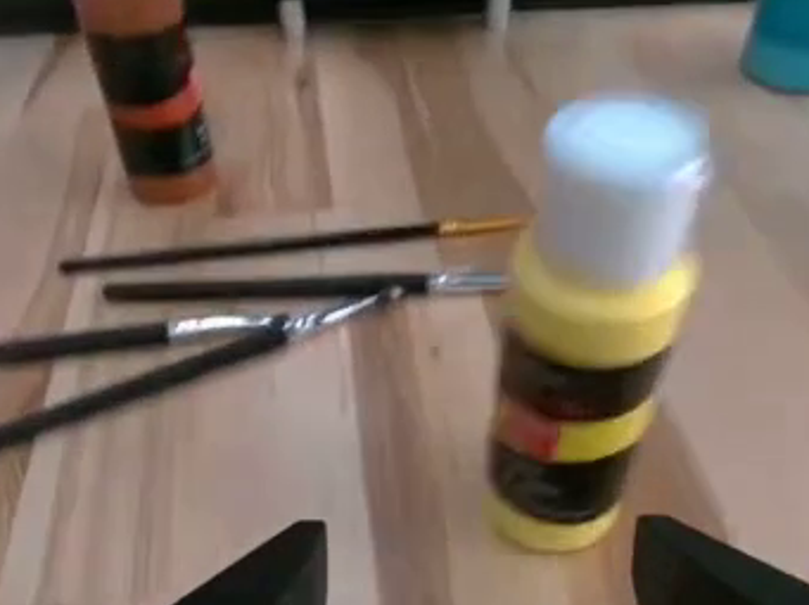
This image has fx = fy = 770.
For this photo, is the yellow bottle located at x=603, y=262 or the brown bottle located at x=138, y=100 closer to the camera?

The yellow bottle.

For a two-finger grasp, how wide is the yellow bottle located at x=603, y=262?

30 mm.

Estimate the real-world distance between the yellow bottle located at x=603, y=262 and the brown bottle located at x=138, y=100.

199 mm.

